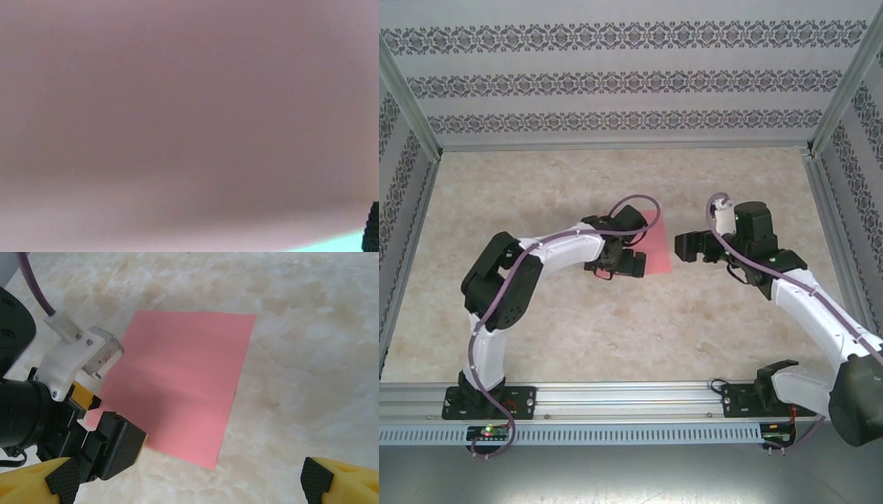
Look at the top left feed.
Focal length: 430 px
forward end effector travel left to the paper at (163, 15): 1.9 cm.
